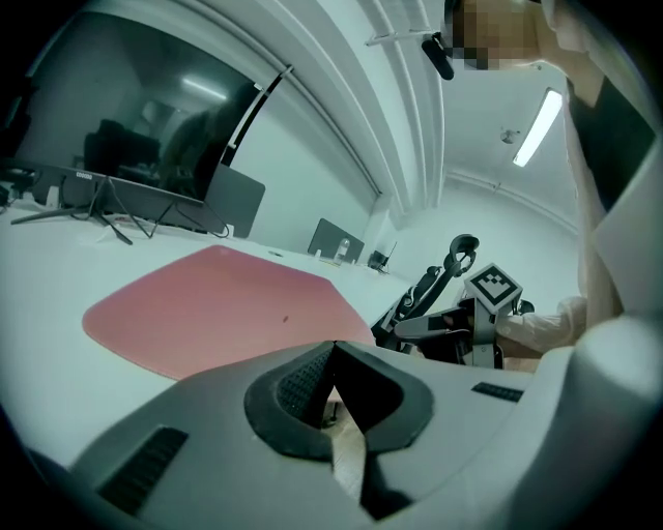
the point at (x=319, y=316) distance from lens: 0.281 m.
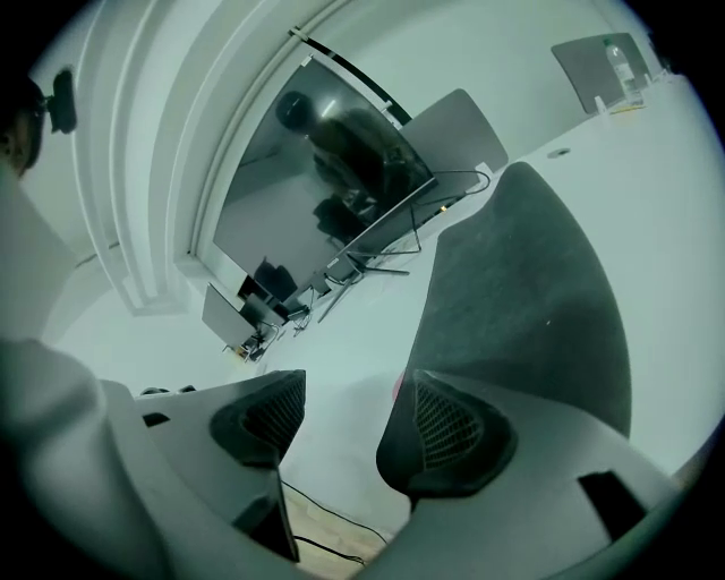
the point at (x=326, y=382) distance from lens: 0.279 m.
